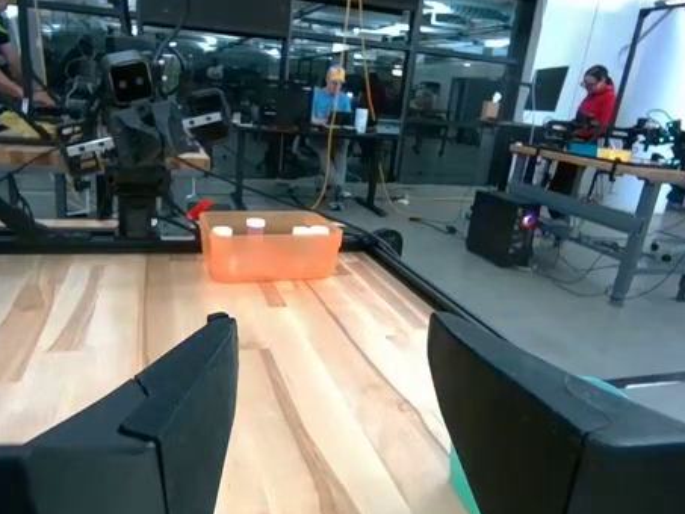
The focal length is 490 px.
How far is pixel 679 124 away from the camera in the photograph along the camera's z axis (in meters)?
3.239

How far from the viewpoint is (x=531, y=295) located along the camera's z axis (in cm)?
308.4

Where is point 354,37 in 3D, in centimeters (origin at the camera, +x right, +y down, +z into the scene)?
(10.8, -211.4, 476.7)

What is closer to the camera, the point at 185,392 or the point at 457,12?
the point at 185,392

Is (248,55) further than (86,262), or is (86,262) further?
(248,55)

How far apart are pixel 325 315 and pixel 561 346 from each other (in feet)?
7.168

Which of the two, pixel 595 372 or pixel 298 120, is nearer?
pixel 595 372

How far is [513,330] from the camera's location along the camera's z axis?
101.62 inches

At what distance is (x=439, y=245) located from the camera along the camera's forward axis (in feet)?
12.769

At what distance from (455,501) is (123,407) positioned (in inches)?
12.52

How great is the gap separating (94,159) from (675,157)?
11.726ft

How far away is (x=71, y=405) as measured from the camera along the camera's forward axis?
365 mm

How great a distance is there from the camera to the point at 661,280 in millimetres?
3442

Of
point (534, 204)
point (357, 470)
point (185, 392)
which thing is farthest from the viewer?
point (534, 204)

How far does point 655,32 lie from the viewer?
3.732 meters

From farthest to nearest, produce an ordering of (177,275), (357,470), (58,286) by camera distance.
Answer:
(177,275) → (58,286) → (357,470)

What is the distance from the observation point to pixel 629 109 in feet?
12.581

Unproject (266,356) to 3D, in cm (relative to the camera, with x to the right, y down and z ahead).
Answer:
(-7.4, 9.6, 47.5)

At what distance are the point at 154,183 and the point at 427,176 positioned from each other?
487.1 cm

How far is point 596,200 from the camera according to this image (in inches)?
136.43

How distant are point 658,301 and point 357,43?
131.62 inches

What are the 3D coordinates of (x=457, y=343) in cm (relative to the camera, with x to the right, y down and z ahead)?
(2.1, 1.6, 9.3)

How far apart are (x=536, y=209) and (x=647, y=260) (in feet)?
2.457
